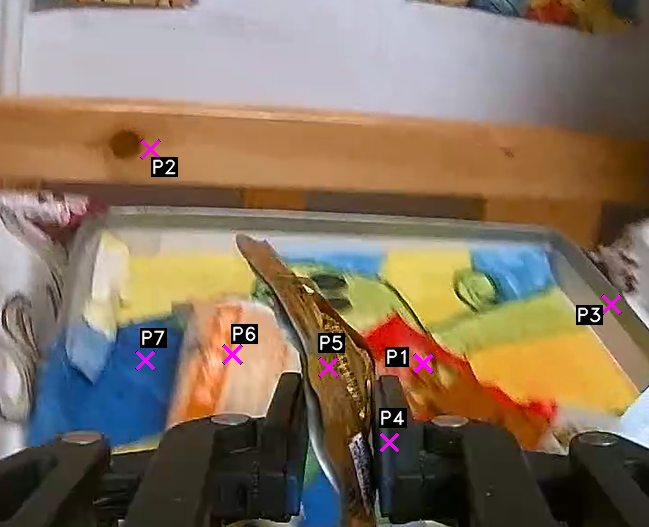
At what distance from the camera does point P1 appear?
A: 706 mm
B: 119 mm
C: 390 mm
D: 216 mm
C

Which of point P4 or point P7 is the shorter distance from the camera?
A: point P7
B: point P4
B

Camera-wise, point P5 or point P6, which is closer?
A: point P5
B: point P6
A

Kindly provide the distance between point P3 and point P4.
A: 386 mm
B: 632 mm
A

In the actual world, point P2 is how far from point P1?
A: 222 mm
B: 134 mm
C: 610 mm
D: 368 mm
A

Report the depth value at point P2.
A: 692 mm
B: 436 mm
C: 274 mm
B

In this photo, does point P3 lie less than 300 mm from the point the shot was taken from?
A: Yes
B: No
B

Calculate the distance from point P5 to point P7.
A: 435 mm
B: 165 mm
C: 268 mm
C

